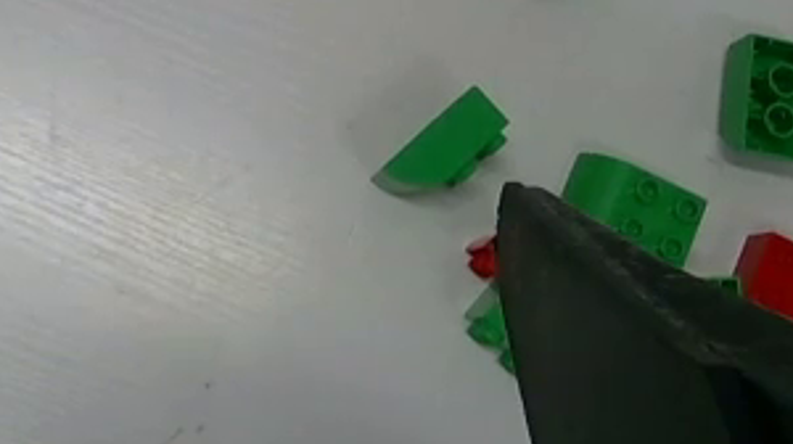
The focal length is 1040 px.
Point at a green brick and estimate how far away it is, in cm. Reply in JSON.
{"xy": [775, 96], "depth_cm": 39.8}
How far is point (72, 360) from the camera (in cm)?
38.4
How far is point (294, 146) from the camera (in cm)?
40.5
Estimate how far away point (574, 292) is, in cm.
11.3
